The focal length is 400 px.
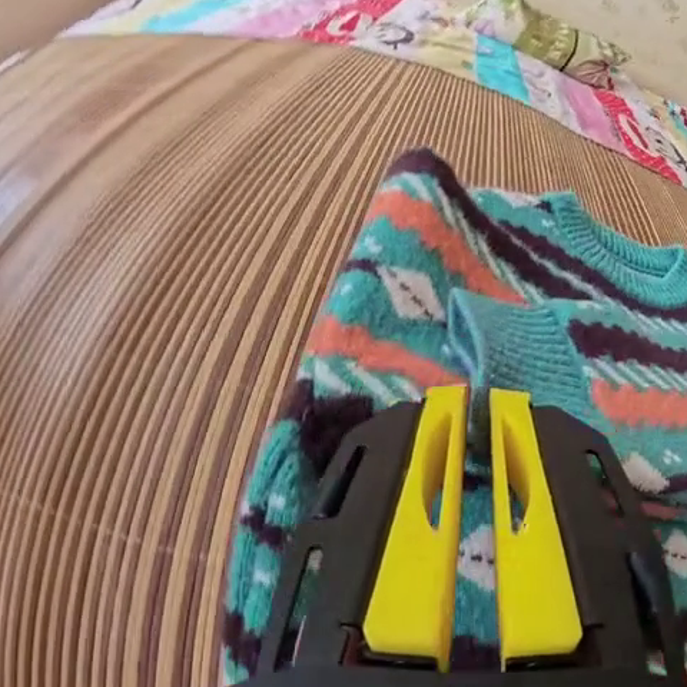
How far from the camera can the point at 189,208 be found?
38.4 cm

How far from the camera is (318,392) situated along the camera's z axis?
229 millimetres

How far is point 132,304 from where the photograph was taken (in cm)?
31.5

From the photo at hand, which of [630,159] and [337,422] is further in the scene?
[630,159]

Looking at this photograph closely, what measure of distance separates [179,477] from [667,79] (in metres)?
1.953

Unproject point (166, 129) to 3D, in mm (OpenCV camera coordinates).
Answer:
(-239, -266, 474)

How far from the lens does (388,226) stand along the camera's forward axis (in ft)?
0.989

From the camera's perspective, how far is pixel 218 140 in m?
0.463

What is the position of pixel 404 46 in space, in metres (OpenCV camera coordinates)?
(0.081, -0.669, 0.790)

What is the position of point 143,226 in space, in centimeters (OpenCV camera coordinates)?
(-19.2, -11.0, 36.7)

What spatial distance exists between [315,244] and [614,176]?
60.1 centimetres

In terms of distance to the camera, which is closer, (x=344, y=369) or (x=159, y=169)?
(x=344, y=369)

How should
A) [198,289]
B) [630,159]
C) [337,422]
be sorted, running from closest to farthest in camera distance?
1. [337,422]
2. [198,289]
3. [630,159]

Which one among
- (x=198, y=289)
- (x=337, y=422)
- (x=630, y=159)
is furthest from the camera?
(x=630, y=159)

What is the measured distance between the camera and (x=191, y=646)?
7.36 inches

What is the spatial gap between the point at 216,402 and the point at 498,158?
500 mm

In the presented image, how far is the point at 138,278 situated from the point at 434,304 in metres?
0.244

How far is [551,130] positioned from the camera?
2.156ft

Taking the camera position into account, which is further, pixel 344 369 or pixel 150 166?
pixel 150 166

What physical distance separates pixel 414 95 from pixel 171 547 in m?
0.689

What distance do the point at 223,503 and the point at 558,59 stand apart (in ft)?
4.717

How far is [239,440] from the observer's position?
0.262 meters

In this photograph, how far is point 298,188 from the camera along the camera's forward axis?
418 mm
